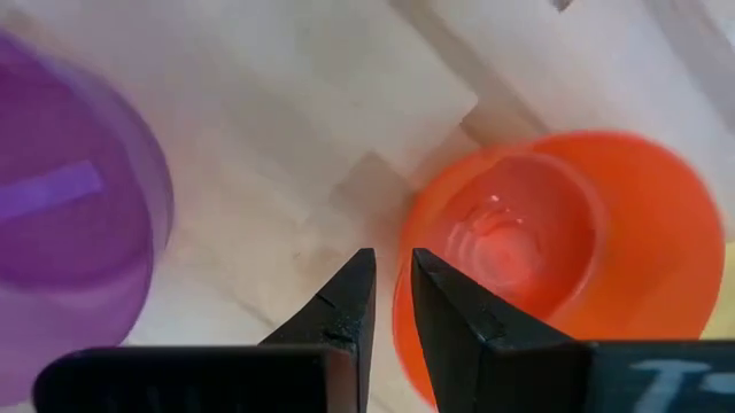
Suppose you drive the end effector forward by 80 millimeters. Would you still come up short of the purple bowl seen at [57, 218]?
No.

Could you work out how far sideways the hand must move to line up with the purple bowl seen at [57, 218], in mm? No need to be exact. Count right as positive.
-132

